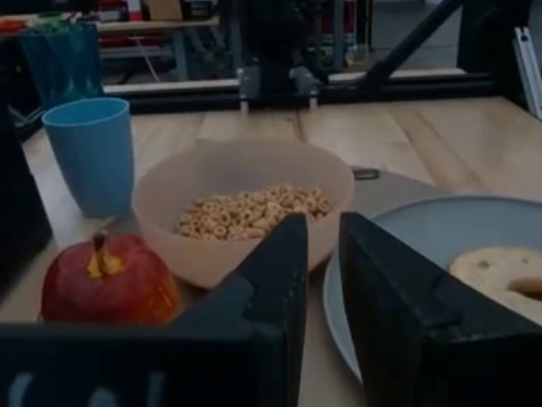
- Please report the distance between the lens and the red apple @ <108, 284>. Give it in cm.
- About 24.6 centimetres.
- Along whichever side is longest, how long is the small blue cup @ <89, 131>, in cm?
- Somewhere around 12.1 centimetres.
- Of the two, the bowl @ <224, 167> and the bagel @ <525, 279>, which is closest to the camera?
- The bagel is closer.
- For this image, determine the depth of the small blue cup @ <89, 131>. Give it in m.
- It's about 0.417 metres away.
